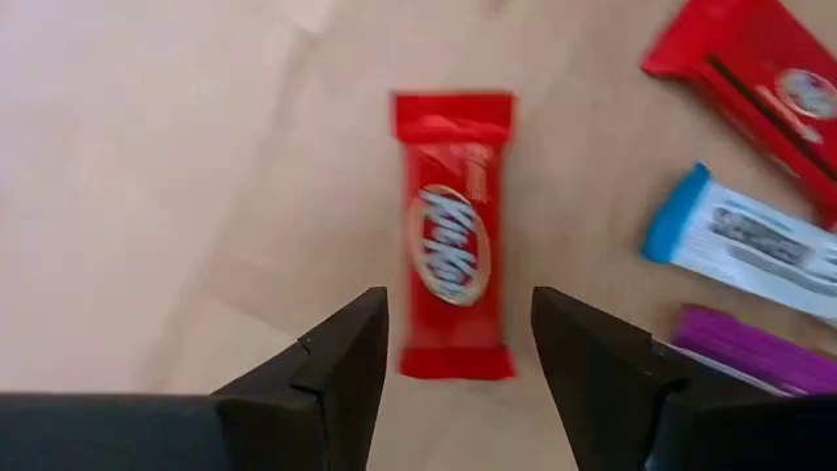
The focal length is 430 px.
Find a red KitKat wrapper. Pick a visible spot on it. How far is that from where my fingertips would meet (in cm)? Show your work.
Where the fingertips would meet: pixel (461, 313), depth: about 11.0 cm
Red KitKat wrapper: pixel (451, 126), depth: about 13.0 cm
Ahead = object depth - fingertip depth = 13.0 - 11.0 = 2.0 cm
Right of the fingertips: about -0.1 cm
Down from the fingertips: about -5.4 cm
Distance = sqrt(ahead^2 + right^2 + down^2) = sqrt(2.0^2 + (-0.1)^2 + (-5.4)^2) = 5.8 cm
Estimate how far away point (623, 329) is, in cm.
8.0
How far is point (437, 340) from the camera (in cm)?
13.9
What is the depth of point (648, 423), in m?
0.062
